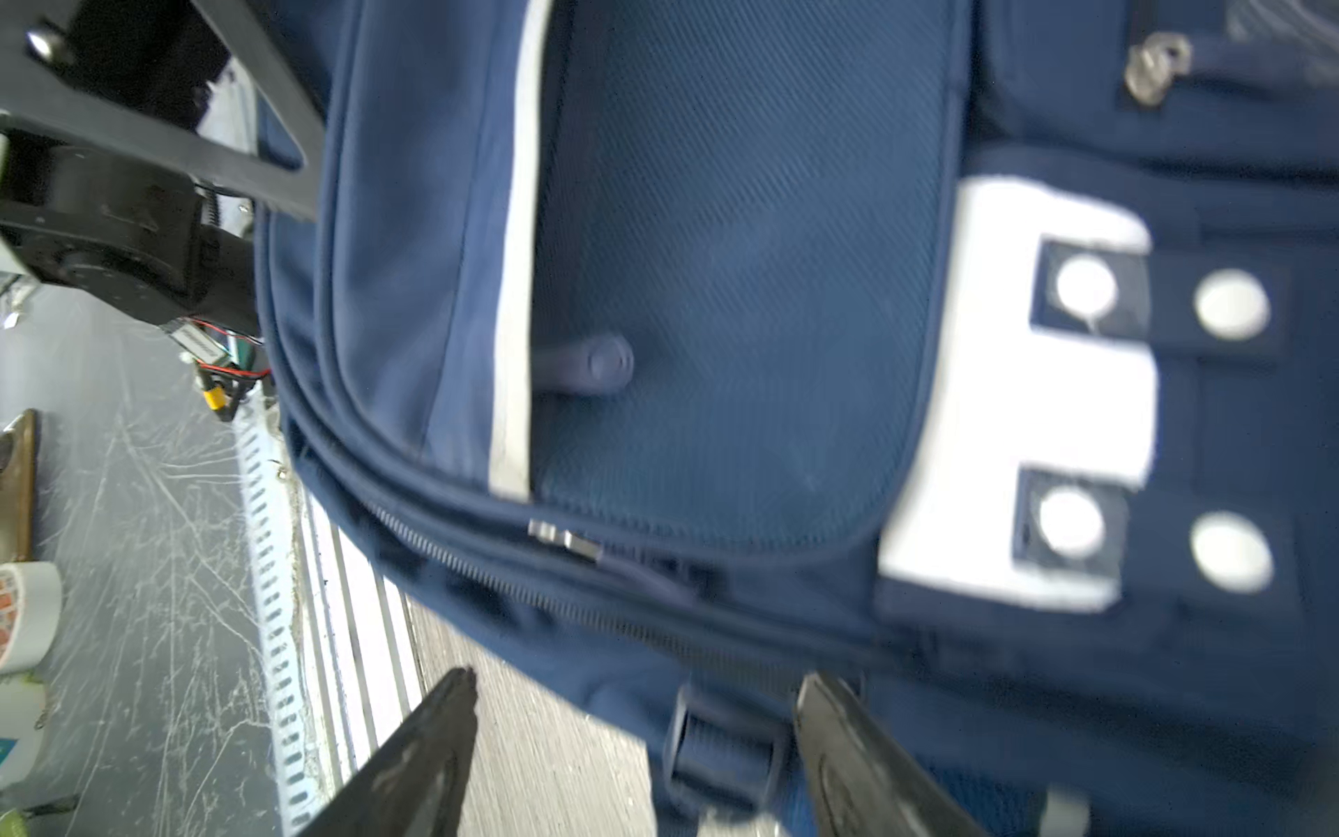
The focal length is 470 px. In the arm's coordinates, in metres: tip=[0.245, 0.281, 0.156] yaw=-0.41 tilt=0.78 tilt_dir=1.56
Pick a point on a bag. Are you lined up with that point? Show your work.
Bag: at (653, 190)
Spot straight below the gripper: (753, 601)
Offset right in the image: about 0.002 m
Offset up in the image: about 0.110 m
Image right, in the arm's axes = (cos(yaw), sin(yaw)) = (cos(-0.41), sin(-0.41)) = (0.917, -0.399)
Image up, in the arm's axes = (-sin(yaw), cos(yaw)) = (0.399, 0.917)
Move = offset right * image right + offset up * image up = 0.002 * (0.917, -0.399) + 0.110 * (0.399, 0.917) = (0.046, 0.100) m
Goal = tip + move = (0.245, 0.281) + (0.046, 0.100) = (0.291, 0.381) m
Length of the move = sqrt(0.046^2 + 0.100^2) = 0.110 m
Lined up (within 0.02 m)? 0.110 >= 0.02, so no
